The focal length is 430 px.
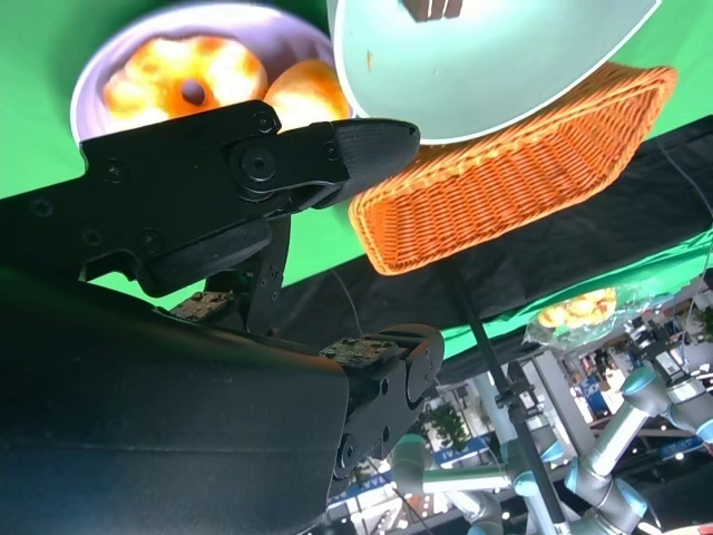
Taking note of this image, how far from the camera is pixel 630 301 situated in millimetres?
1009

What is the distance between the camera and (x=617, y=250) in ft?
3.024

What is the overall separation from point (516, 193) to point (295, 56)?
31.2cm

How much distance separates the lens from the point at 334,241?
55.9 cm

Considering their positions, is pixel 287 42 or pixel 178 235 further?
pixel 287 42

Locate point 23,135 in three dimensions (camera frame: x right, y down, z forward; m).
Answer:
(-0.217, -0.084, 0.275)

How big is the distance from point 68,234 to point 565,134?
1.783 ft

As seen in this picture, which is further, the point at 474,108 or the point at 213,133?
the point at 474,108

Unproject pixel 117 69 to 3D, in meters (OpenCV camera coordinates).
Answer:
(-0.152, -0.122, 0.266)

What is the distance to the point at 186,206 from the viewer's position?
0.073 meters

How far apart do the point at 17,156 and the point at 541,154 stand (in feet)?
1.647

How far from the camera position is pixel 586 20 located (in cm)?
29.5

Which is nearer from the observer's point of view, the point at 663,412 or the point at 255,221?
the point at 255,221

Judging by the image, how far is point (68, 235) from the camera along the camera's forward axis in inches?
2.46

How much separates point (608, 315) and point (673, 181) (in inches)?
12.92

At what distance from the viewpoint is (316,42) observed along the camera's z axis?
0.293 meters

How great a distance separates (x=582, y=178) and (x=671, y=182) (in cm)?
62.1

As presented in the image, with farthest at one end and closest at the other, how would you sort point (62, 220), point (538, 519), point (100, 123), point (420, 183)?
point (538, 519) → point (420, 183) → point (100, 123) → point (62, 220)

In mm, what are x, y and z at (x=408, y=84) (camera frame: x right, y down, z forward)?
(32, -129, 305)

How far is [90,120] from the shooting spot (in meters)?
0.283

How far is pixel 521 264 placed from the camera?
939 millimetres

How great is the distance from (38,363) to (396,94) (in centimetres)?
28.6

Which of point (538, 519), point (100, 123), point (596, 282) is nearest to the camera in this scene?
point (100, 123)
